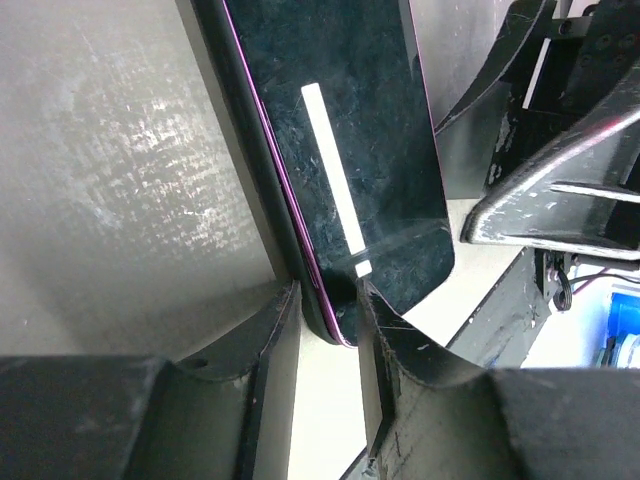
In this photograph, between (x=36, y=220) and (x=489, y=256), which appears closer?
(x=36, y=220)

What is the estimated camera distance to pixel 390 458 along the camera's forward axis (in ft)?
0.232

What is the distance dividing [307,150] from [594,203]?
115 millimetres

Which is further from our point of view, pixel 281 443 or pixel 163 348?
pixel 163 348

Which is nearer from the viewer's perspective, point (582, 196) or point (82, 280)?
point (82, 280)

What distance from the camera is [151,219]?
0.111 m

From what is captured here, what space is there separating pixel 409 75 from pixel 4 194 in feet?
0.442

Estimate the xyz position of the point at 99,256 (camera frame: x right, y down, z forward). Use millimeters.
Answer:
(-60, 4, 103)

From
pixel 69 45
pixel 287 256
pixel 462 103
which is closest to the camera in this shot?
pixel 69 45

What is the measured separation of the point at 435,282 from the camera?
0.180m

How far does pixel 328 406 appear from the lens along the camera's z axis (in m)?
0.182

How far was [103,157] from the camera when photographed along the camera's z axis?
100 mm

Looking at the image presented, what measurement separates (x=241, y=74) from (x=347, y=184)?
0.169 feet

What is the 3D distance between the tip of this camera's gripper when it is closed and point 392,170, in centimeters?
5.4

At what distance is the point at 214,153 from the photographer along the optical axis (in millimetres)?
122

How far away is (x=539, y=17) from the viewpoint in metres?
0.185

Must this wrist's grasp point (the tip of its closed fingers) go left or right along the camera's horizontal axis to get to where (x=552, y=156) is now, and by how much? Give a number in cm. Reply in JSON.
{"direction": "right", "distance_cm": 8.0}

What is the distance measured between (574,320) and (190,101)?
0.590 m

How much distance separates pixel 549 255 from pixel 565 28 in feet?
0.772

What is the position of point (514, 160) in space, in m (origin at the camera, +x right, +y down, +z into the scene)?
(0.101, -0.043, 0.207)

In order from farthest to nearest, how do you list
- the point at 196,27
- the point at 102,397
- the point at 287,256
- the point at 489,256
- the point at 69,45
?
the point at 489,256 → the point at 287,256 → the point at 196,27 → the point at 69,45 → the point at 102,397

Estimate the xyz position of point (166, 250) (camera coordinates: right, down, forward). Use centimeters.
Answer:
(-4.7, 0.3, 11.6)

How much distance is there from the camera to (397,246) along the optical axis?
16.2 cm

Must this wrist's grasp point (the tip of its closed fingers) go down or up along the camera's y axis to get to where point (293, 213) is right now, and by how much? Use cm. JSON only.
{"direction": "up", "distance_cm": 2.8}

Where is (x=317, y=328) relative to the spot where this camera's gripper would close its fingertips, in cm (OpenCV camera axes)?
(-0.4, 1.6, 0.9)

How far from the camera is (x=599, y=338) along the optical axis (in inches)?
27.45
